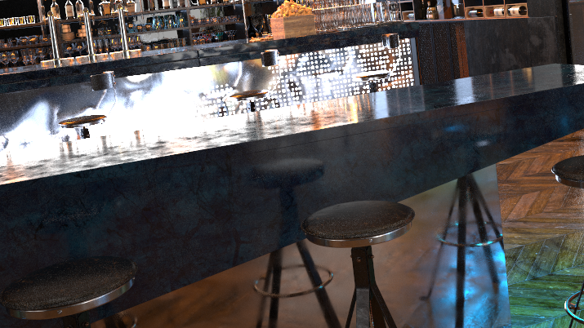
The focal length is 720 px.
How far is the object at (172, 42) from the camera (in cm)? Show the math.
Endpoints: (158, 44), (186, 42)
Actual size: about 34.2 cm
Size in pixels = sqrt((186 - 158)^2 + (44 - 42)^2) = 28 px
Distance = focal length * actual size / size in pixels = 720 * 34.2 / 28 = 879.4 cm
